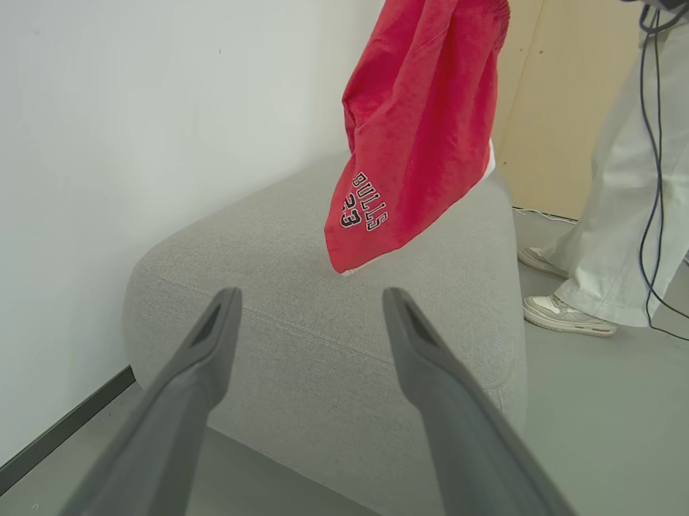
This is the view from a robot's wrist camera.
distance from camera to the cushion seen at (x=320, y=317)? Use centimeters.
42.0 centimeters
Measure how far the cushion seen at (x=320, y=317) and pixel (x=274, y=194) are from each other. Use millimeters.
362 millimeters
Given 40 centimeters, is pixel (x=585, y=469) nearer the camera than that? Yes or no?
No
